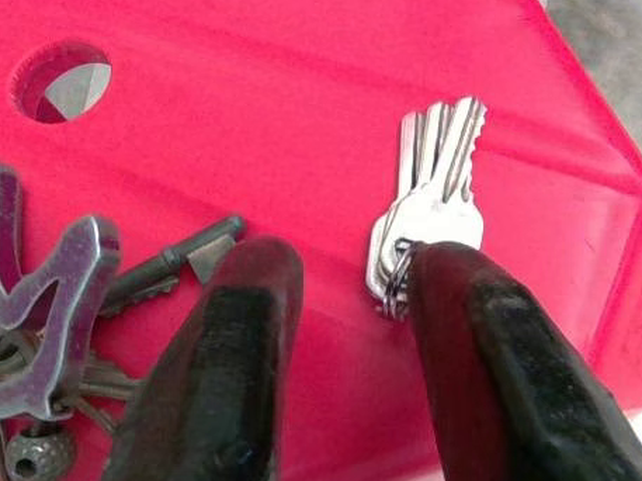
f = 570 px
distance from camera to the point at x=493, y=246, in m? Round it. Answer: 0.12 m
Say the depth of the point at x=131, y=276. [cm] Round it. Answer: 12 cm
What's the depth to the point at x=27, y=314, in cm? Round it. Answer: 10 cm
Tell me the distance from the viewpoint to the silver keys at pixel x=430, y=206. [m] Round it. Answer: 0.12 m
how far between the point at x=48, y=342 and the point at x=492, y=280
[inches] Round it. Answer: 3 in
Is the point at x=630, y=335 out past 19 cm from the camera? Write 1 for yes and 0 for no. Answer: 0
